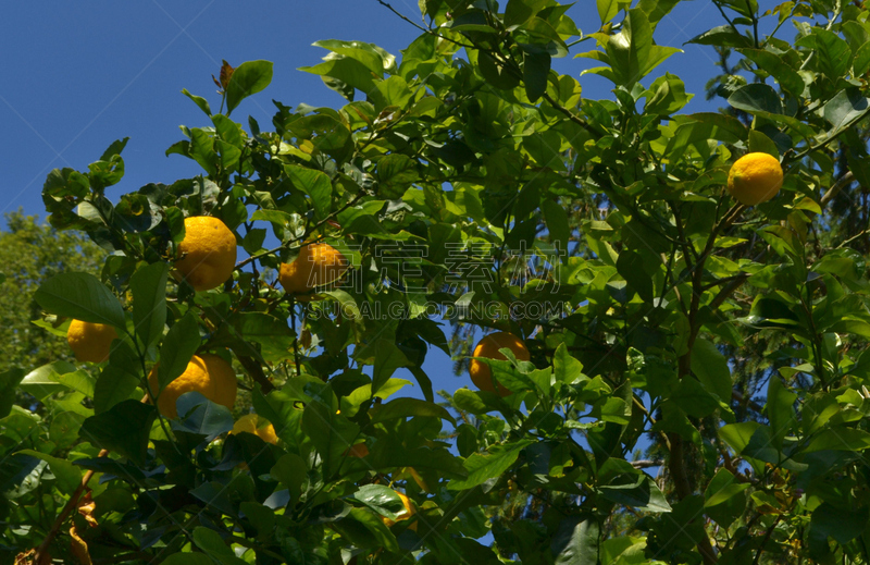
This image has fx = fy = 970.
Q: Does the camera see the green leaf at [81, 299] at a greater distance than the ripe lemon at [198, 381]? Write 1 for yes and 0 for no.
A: 0
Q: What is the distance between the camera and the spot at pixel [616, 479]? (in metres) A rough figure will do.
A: Around 1.01 metres
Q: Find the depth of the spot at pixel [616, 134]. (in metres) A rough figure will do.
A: Around 1.13 metres
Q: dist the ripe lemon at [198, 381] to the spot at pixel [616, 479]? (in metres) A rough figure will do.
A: Around 0.45 metres
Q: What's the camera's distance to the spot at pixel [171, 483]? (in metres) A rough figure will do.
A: Around 0.87 metres
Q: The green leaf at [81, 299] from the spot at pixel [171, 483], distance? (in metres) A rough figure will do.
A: Around 0.19 metres
